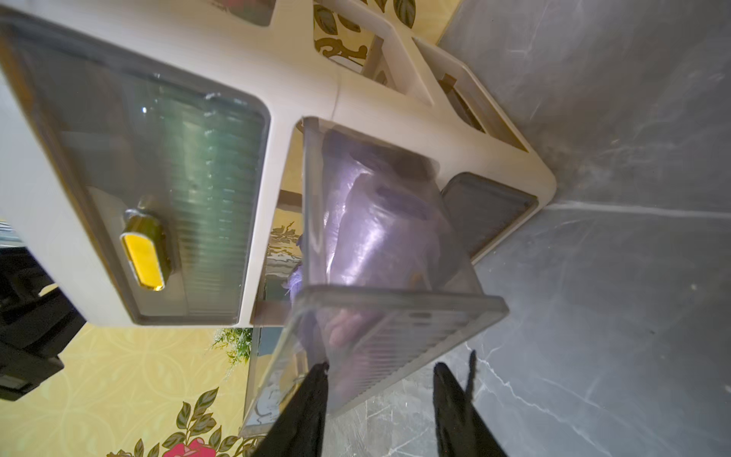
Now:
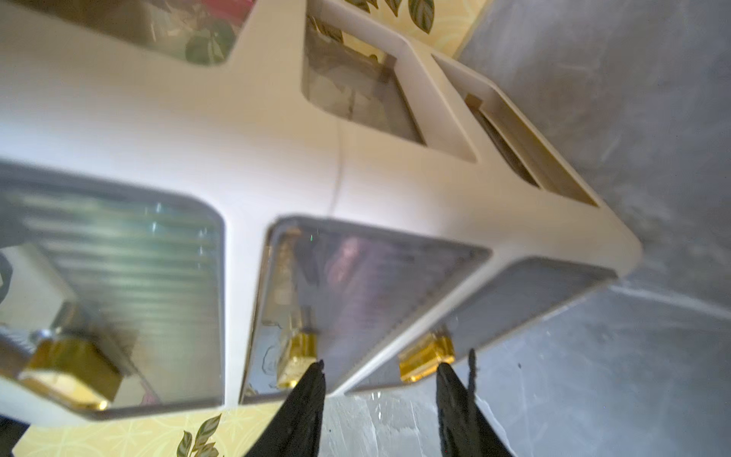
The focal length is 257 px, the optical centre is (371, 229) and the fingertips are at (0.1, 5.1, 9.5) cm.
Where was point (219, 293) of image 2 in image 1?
[257, 178]
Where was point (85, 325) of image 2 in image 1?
[158, 211]
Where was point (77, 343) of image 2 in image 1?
[153, 223]
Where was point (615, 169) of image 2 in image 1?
[538, 123]
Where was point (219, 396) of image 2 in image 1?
[235, 313]
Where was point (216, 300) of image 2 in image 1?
[254, 186]
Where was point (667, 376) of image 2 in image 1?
[564, 257]
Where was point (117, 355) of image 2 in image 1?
[172, 245]
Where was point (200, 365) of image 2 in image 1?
[227, 270]
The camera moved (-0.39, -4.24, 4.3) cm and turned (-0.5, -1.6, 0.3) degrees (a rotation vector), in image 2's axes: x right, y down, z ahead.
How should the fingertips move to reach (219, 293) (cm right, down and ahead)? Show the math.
In image 1: (257, 178)
Lens distortion: small, but non-square pixels can throw off triangulation
Depth by eye ≈ 7.6 cm
Right of the camera = (x - centre x) × depth / focal length = (219 - 371) × 7.6 / 257 = -4.5 cm
Down from the camera = (y - centre y) × depth / focal length = (293 - 229) × 7.6 / 257 = 1.9 cm
Offset = (right, down, depth) - fingertips = (-4.5, 1.9, 7.6) - (0.1, 5.1, 9.5) = (-4.6, -3.2, -1.9) cm
If I closed now, would that point be between the fingertips? no
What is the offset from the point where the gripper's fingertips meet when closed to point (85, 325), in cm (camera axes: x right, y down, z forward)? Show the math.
In image 1: (158, 211)
Lens distortion: small, but non-square pixels can throw off triangulation
Depth by eye ≈ 8.1 cm
Right of the camera ≈ -9.1 cm
Down from the camera ≈ 2.8 cm
Offset = (right, down, depth) - fingertips = (-9.1, 2.8, 8.1) - (0.1, 5.1, 9.5) = (-9.2, -2.3, -1.4) cm
If I closed now, would that point be between the fingertips? no
